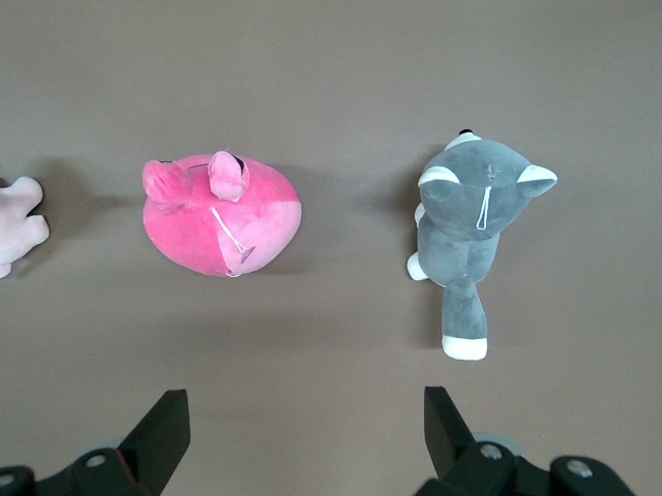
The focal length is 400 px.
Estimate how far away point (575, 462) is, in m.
0.097
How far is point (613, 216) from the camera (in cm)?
55.4
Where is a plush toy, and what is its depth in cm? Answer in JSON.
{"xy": [221, 212], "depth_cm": 41.4}
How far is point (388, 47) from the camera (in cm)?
54.2
